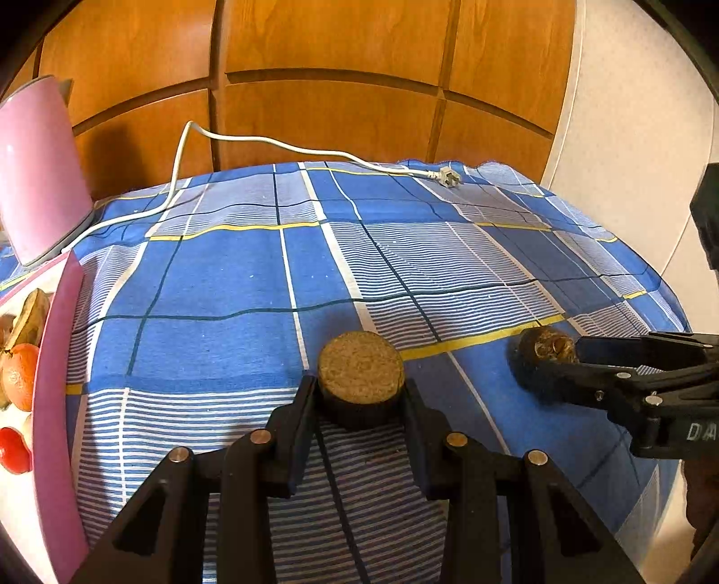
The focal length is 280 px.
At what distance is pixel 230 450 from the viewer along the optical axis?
0.07m

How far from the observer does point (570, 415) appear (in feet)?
0.39

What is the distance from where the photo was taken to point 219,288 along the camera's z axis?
16.4 centimetres

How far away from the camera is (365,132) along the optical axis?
0.40 metres

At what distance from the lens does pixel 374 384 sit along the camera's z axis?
0.327ft

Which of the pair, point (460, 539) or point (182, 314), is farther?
point (182, 314)

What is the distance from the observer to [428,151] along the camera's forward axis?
45.0 centimetres

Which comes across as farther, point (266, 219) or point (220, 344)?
point (266, 219)

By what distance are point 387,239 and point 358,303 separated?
0.09m

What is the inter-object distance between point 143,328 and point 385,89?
1.549 feet

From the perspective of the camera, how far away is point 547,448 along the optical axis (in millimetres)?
104

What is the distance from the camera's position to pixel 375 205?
284mm

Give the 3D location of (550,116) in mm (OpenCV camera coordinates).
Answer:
(485, -494, 428)

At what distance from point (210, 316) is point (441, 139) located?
507mm

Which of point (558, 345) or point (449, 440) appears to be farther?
point (558, 345)

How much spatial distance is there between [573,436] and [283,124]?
1.629ft

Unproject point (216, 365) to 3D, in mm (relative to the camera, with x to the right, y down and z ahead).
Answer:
(-70, 26, 123)

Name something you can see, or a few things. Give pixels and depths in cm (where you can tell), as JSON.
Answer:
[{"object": "blue checked tablecloth", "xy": [224, 279], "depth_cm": 17.1}, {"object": "pink-rimmed tray", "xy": [54, 359]}]
